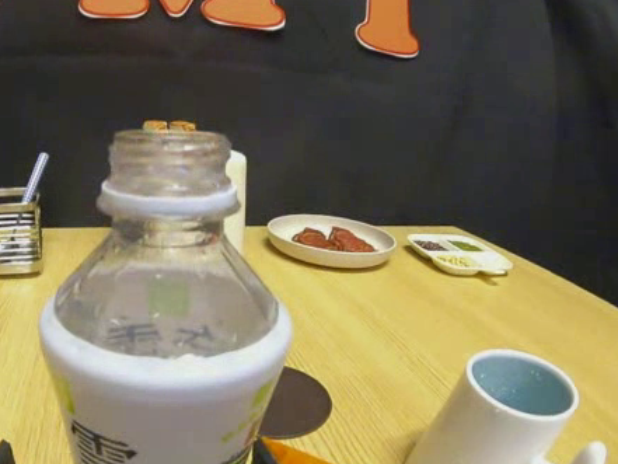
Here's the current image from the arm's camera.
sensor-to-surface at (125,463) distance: 3.6 inches
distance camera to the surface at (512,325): 20.6 inches
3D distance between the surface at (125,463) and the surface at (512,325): 21.0 inches
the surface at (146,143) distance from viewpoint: 3.7 inches
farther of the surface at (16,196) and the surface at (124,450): the surface at (16,196)
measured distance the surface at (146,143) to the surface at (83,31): 26.8 inches
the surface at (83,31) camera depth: 23.6 inches
